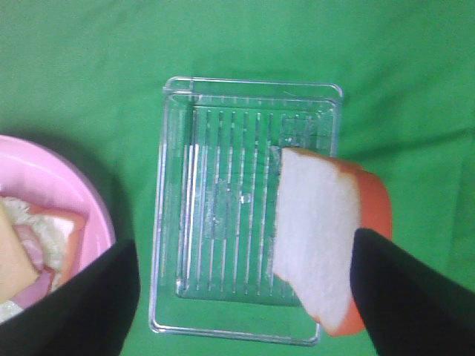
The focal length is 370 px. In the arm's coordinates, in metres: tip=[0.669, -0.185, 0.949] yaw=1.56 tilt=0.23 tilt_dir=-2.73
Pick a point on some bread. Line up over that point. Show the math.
Bread: pixel (329, 198)
Where the gripper would land: (254, 164)
Gap right in the image ≈ 0.048 m
Gap up in the image ≈ -0.004 m
Image right, in the arm's axes = (cos(yaw), sin(yaw)) = (cos(1.56), sin(1.56)) = (0.011, 1.000)
Image up, in the arm's axes = (-sin(yaw), cos(yaw)) = (-1.000, 0.011)
Move = gap right × image right + gap up × image up = 0.048 × (0.011, 1.000) + (-0.004) × (-1.000, 0.011) = (0.005, 0.048) m
Goal = tip + move = (0.669, -0.185) + (0.005, 0.048) = (0.674, -0.137) m
Distance to move = √(0.005² + 0.048²) = 0.048 m
Lined up already (within 0.02 m)? 0.048 ≥ 0.02, so no
